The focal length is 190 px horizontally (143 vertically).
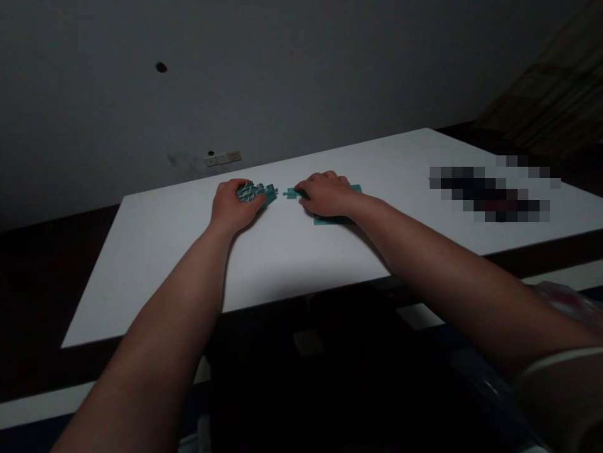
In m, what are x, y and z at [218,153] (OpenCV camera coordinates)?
(-0.522, -0.605, 1.129)

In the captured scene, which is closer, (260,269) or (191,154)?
(260,269)

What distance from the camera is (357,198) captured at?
0.31m

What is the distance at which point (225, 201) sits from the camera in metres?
0.33

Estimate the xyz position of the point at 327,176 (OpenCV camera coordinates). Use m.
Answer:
(0.045, -0.124, 0.382)

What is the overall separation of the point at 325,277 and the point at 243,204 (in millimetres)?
212

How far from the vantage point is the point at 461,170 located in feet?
1.36

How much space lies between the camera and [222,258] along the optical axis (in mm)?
301

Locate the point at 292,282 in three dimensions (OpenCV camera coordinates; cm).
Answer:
(-1.6, 11.3, 30.3)

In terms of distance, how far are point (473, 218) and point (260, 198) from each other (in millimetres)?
387

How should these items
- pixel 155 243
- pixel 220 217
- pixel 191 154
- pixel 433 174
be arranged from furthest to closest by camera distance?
pixel 191 154
pixel 433 174
pixel 155 243
pixel 220 217

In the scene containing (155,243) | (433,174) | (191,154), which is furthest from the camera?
(191,154)

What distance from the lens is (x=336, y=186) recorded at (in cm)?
33.2

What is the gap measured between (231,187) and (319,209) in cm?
16.8

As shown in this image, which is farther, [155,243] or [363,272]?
[155,243]

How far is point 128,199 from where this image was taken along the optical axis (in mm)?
452

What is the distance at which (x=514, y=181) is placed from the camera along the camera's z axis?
386 millimetres

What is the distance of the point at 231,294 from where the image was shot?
0.948ft

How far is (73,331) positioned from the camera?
25.3cm

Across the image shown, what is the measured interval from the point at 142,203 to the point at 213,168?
860mm

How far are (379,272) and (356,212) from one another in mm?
122

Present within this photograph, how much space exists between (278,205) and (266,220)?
0.06m
